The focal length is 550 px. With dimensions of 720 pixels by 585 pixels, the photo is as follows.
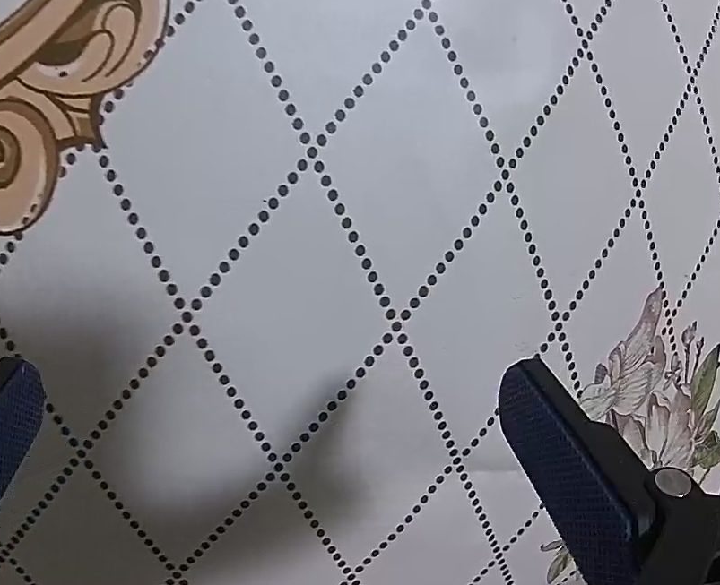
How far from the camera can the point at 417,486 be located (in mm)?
206

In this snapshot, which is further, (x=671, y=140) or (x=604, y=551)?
(x=671, y=140)

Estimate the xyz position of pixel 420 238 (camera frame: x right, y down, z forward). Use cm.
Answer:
(2.0, -1.7, 18.3)

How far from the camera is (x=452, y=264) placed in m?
0.19

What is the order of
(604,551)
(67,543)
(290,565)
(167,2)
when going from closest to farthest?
1. (604,551)
2. (167,2)
3. (67,543)
4. (290,565)

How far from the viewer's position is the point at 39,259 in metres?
0.15

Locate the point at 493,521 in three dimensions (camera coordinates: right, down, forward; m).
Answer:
(0.060, 0.100, 0.222)

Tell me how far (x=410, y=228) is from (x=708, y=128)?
0.529 feet

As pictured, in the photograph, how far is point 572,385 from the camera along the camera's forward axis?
0.22 m

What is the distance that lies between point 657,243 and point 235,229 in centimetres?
17.6

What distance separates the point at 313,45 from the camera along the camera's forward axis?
15.9 centimetres

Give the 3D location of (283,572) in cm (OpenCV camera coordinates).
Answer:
(-2.6, 11.3, 20.0)

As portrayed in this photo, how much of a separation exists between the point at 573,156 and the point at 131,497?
7.98 inches

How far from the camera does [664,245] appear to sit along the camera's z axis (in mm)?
218

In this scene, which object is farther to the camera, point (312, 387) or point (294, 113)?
point (312, 387)

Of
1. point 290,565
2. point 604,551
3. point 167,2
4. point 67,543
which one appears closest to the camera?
point 604,551

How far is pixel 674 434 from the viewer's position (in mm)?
248

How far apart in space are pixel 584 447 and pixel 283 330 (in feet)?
0.36

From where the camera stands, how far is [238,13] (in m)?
0.15

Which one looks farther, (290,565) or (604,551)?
(290,565)

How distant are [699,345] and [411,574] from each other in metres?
0.17

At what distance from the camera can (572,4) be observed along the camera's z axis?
7.13 inches

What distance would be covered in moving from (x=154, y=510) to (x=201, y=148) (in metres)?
0.13
